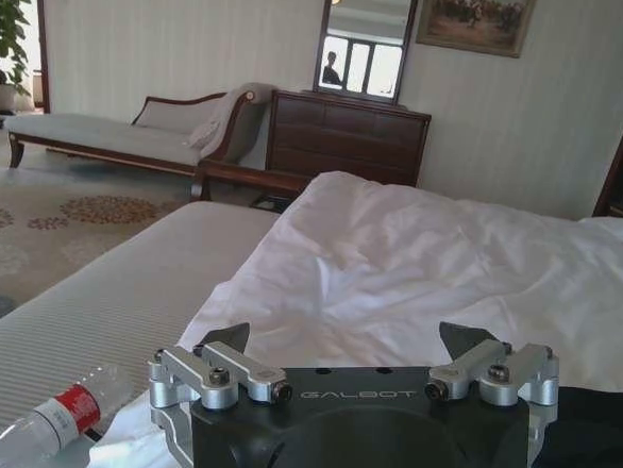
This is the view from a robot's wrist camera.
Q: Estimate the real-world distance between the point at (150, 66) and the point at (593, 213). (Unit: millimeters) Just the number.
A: 3815
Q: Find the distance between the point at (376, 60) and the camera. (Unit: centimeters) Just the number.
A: 322.4
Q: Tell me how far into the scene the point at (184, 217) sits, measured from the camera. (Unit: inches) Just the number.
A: 57.7
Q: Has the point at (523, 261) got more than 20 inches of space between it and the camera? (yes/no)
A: Yes
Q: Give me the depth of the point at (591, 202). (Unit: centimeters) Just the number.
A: 335.3
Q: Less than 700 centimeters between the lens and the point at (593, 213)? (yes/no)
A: Yes
